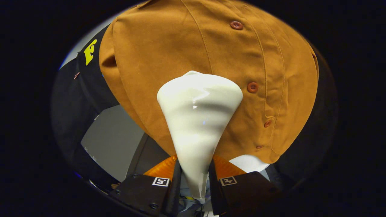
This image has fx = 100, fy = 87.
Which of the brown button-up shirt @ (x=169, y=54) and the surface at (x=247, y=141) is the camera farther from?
the surface at (x=247, y=141)
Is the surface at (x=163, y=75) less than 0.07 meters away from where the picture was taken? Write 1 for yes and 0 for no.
0
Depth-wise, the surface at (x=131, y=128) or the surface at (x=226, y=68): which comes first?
the surface at (x=226, y=68)
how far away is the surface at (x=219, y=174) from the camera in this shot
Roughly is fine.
0.08 meters
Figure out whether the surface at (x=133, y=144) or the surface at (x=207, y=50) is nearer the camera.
the surface at (x=207, y=50)
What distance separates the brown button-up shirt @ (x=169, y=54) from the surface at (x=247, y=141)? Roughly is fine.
0.20 meters
